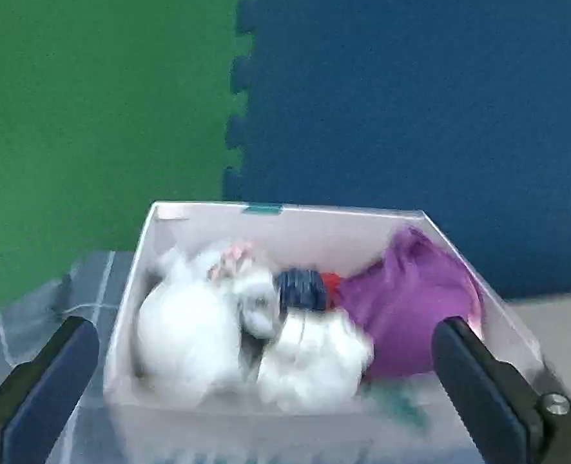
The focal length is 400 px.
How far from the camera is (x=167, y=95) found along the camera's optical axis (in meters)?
0.457

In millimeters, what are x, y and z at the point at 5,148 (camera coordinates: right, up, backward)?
(-398, 113, -454)

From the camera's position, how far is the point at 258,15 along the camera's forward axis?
16.27 inches

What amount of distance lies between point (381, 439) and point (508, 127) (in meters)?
0.487

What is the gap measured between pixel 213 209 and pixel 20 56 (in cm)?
34.3

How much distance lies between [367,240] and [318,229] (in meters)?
0.059

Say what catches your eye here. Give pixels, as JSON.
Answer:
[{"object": "white shoe box", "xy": [133, 276]}]

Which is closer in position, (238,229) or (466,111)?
(238,229)

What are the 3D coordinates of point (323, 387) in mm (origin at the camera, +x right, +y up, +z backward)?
(25, -99, -239)

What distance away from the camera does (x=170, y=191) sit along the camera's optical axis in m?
0.521

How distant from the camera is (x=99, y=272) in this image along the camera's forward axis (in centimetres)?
42.8

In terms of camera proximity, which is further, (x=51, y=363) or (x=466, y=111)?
(x=466, y=111)

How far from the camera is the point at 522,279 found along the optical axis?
2.230 feet

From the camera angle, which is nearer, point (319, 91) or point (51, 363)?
point (51, 363)

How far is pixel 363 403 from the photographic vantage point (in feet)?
0.714

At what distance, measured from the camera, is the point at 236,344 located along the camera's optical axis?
24.4cm

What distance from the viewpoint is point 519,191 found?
1.907ft

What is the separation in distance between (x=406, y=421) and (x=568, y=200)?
603 millimetres
